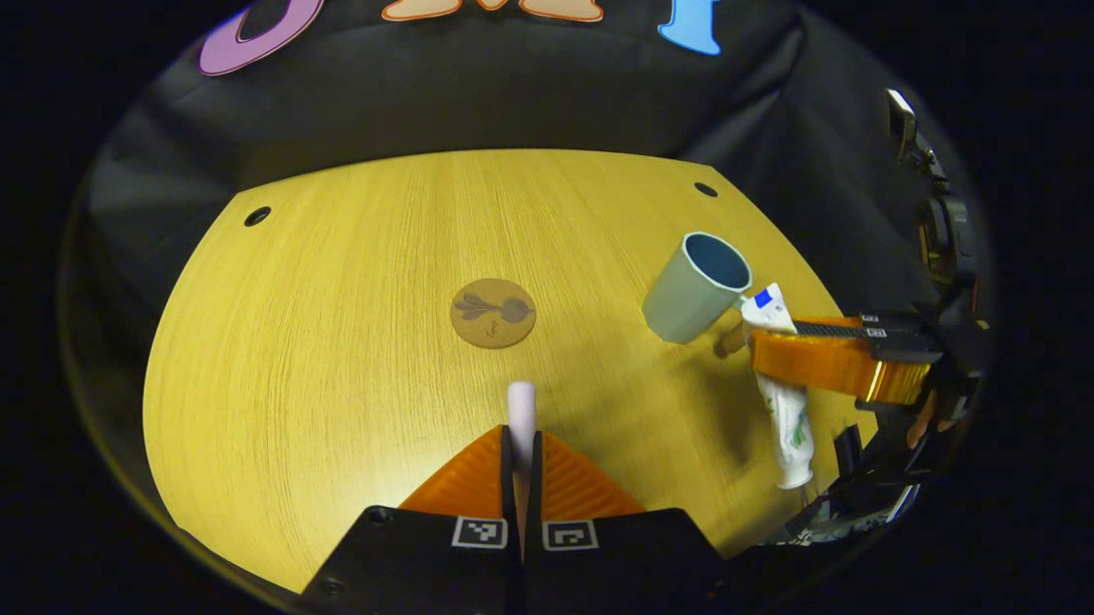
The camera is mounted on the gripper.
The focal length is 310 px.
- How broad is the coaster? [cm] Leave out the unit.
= 6.8
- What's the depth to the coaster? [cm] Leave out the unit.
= 25.0
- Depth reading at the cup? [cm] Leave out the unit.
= 19.0
